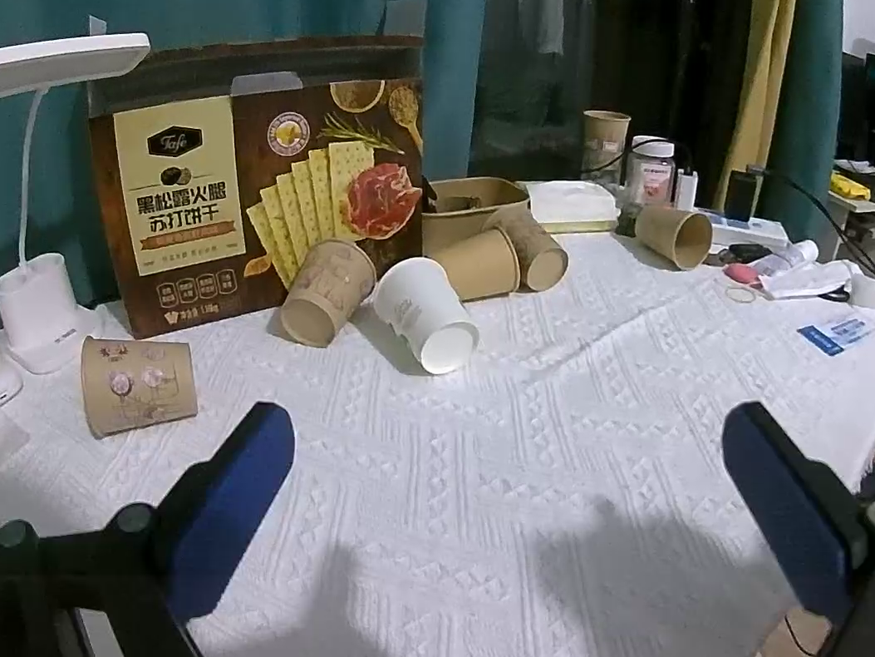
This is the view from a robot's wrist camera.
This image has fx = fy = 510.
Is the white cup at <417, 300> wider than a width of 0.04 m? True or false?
True.
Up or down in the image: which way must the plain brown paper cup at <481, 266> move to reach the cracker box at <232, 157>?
up
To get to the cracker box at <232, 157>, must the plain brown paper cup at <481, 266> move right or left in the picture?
left
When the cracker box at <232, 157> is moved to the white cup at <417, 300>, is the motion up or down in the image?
down
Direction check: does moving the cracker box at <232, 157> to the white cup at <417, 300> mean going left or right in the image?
right
